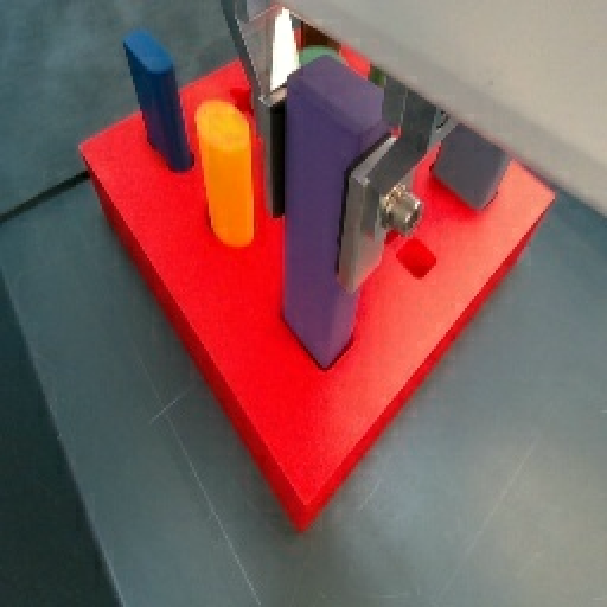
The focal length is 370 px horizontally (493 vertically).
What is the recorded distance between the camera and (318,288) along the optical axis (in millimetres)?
155

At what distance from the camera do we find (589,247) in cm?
29.9

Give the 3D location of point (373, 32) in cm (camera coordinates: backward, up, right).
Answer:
(-7.3, 4.1, 1.5)

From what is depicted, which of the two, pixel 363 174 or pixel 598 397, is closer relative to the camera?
pixel 363 174

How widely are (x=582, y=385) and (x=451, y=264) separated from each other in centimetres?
11.7

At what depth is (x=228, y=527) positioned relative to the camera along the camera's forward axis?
0.642 feet

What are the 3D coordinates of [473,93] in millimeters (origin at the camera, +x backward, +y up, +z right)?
(-65, 28, 31)

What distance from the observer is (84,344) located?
23.9cm

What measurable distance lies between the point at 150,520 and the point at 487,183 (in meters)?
0.241

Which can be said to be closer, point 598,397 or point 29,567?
point 29,567

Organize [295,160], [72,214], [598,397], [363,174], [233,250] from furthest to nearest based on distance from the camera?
[72,214] → [598,397] → [233,250] → [295,160] → [363,174]

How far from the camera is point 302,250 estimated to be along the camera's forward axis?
0.153m

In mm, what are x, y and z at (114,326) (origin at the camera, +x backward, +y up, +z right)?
(-246, -10, -121)

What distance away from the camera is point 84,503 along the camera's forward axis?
197 millimetres

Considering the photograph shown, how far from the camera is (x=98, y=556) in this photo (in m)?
0.186

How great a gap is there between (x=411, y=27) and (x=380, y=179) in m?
0.040

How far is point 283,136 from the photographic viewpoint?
0.134m

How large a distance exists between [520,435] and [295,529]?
0.473 feet

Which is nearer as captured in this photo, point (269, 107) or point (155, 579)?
point (269, 107)

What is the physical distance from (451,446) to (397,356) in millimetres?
69

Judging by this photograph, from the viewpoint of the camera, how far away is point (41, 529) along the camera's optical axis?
0.531 feet

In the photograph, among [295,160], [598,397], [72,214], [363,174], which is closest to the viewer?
[363,174]

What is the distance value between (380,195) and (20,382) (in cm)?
21.5
